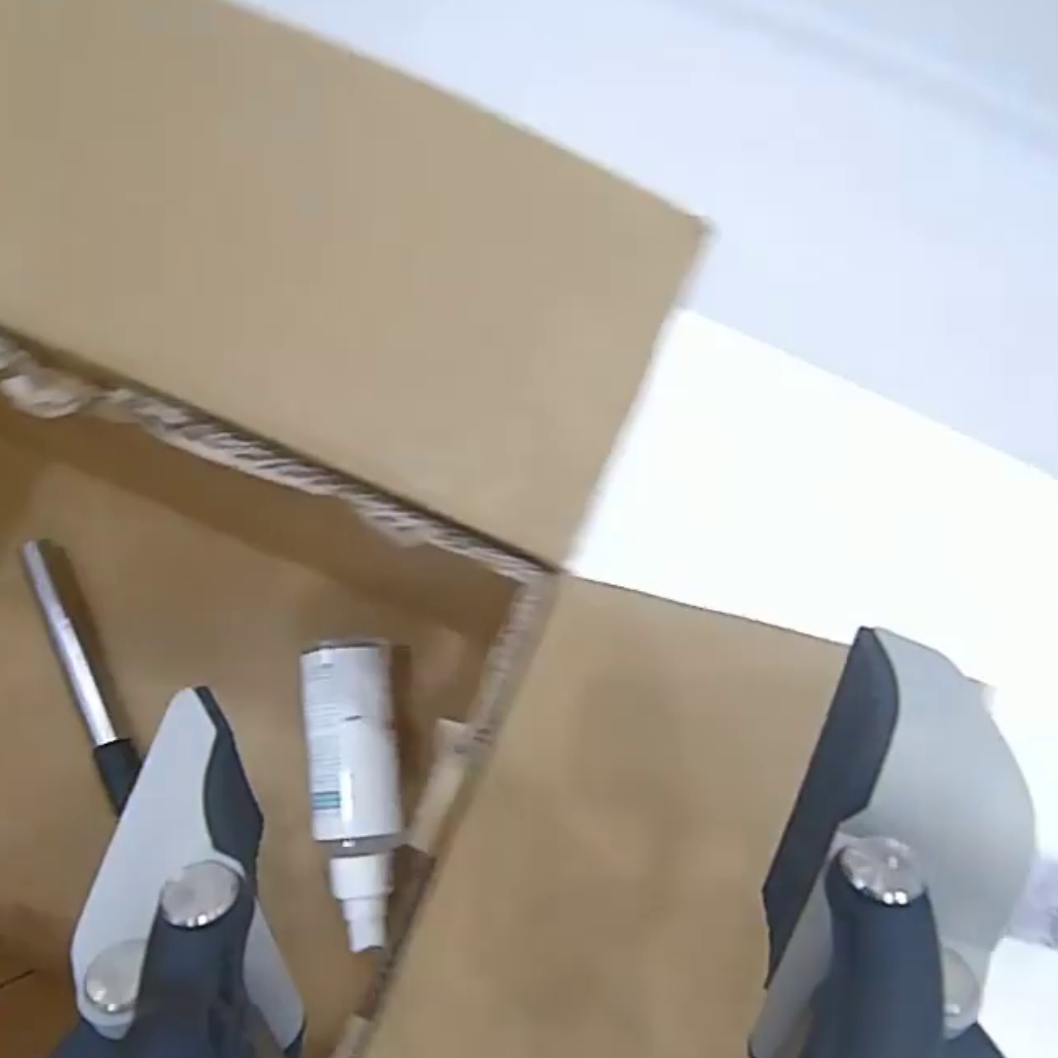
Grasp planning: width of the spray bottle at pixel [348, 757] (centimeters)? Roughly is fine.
4 cm
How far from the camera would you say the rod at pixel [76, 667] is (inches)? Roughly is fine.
About 14 in.
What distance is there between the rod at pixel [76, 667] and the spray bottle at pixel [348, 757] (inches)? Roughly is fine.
5 in or so.
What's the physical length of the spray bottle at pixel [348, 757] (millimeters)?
About 134 mm.
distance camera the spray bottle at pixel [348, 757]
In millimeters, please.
Somewhere near 341 mm.
